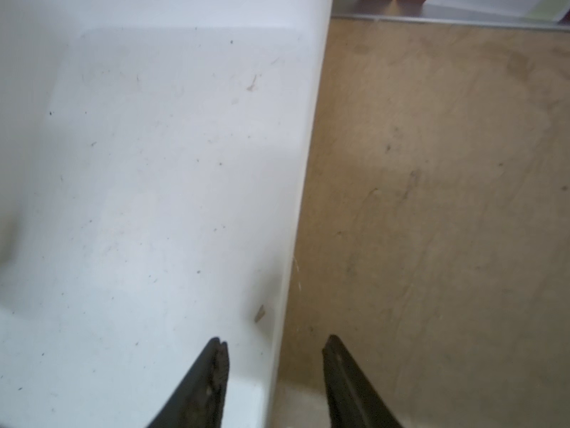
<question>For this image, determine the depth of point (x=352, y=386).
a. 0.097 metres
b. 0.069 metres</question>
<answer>b. 0.069 metres</answer>
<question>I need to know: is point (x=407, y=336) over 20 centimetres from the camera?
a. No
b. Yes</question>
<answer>a. No</answer>
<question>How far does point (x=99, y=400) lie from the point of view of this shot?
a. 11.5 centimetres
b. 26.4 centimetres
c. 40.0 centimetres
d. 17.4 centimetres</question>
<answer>a. 11.5 centimetres</answer>
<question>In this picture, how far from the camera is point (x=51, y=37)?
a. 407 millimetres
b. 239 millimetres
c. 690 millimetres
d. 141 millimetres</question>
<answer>d. 141 millimetres</answer>
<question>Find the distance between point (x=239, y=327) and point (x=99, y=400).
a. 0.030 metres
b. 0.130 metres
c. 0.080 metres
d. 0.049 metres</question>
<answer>c. 0.080 metres</answer>
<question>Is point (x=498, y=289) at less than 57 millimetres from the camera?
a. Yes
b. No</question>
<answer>b. No</answer>
